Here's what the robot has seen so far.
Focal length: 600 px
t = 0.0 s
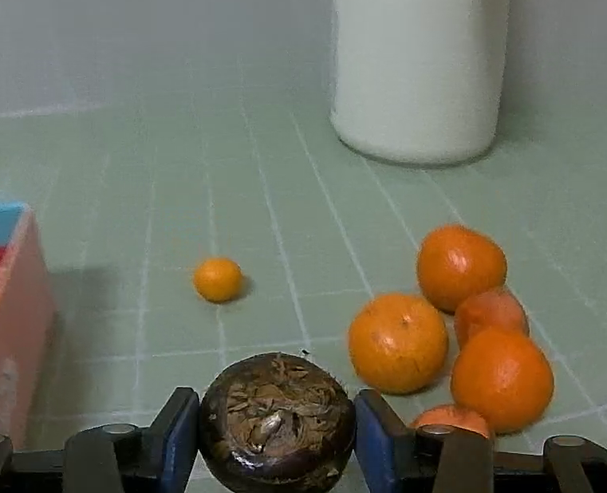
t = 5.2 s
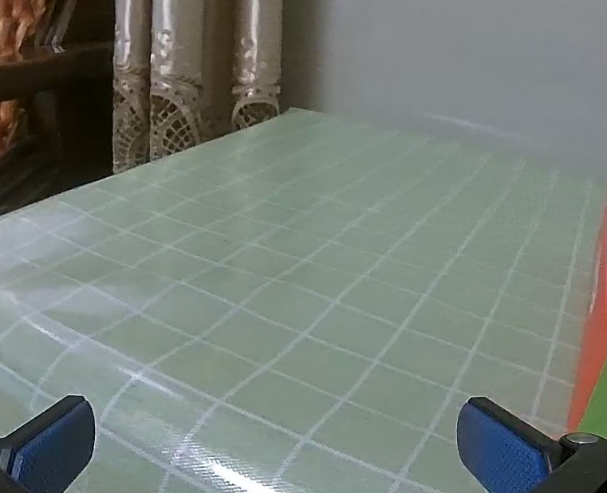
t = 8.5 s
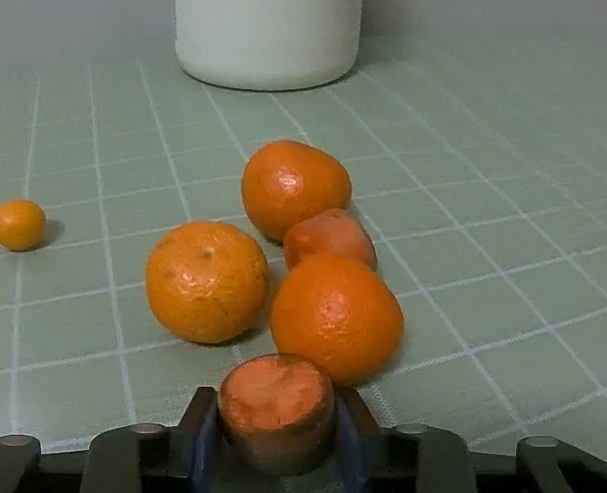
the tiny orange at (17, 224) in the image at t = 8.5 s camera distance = 22.2 centimetres
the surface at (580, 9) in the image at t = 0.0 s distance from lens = 50.2 centimetres
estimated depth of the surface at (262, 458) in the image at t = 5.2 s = 19.8 centimetres
